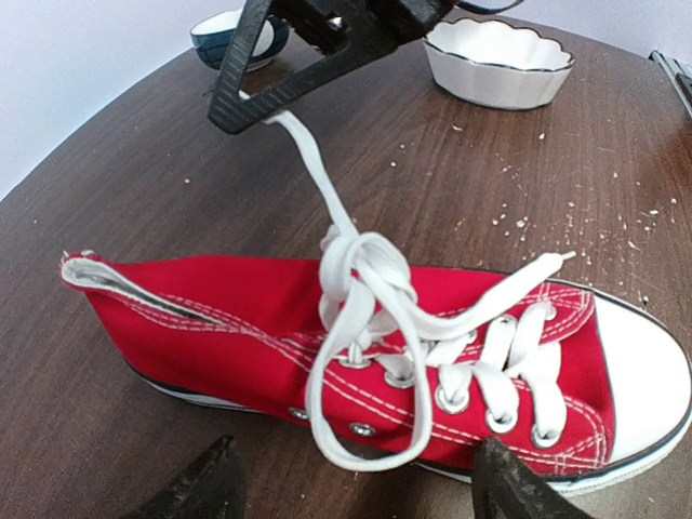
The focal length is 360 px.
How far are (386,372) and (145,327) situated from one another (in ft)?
0.26

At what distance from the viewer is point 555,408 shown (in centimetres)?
8.9

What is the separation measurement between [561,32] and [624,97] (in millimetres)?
217

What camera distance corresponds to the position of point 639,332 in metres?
0.11

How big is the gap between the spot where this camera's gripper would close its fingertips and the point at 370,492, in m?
0.04

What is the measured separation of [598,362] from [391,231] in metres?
0.13

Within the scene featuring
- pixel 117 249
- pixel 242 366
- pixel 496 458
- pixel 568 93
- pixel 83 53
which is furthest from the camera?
pixel 83 53

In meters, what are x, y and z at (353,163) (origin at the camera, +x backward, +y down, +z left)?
(-0.237, -0.071, 0.002)

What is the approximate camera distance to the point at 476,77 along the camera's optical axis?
0.25 m

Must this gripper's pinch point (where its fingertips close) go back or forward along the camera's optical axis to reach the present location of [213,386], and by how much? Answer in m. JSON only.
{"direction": "forward", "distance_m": 0.018}

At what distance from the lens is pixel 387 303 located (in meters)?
0.10

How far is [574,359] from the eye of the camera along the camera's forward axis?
0.11m

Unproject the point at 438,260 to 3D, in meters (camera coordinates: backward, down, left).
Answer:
(-0.184, -0.005, -0.043)

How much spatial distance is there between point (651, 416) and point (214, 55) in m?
0.43

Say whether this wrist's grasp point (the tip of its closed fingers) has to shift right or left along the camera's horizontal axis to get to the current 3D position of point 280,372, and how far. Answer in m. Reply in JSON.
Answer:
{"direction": "left", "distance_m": 0.022}

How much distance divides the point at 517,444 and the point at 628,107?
368 millimetres

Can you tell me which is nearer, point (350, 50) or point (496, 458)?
point (496, 458)

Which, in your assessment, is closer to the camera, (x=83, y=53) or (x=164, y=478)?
(x=164, y=478)

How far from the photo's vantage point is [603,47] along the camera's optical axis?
0.38m

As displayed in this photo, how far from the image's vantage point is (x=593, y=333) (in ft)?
0.36

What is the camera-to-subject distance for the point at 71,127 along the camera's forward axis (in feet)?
1.19

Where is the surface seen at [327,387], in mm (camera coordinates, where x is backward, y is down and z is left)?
(-96, 32, 8)

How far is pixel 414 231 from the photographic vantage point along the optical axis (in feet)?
0.65

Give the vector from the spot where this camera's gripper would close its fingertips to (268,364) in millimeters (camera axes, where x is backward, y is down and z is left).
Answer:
(-7, -26, 26)

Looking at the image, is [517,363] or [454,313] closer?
[517,363]

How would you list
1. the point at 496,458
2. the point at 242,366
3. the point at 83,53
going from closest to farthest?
the point at 496,458 < the point at 242,366 < the point at 83,53

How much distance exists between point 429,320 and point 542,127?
23.4 centimetres
